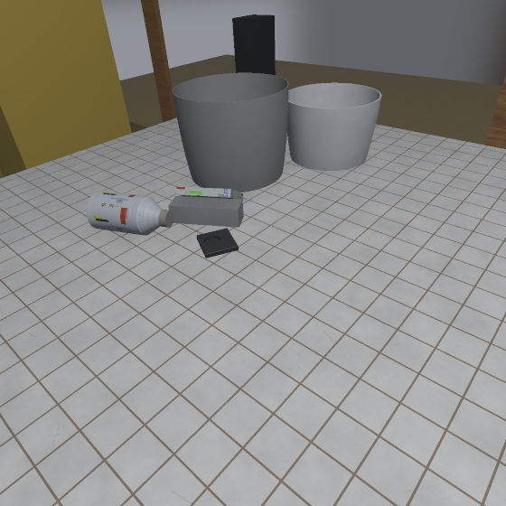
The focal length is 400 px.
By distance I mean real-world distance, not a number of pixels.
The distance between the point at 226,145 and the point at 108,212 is 9.9 inches.
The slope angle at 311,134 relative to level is 84°.
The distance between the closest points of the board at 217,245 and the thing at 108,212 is 1.9 inches.
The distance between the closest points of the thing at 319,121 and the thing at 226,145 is 0.3 inches.
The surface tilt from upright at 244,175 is 6°.
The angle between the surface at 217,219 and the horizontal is 90°.
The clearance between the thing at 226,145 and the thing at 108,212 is 5.7 inches.
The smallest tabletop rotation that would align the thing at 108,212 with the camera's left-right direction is 17°.
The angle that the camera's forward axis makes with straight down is 54°.
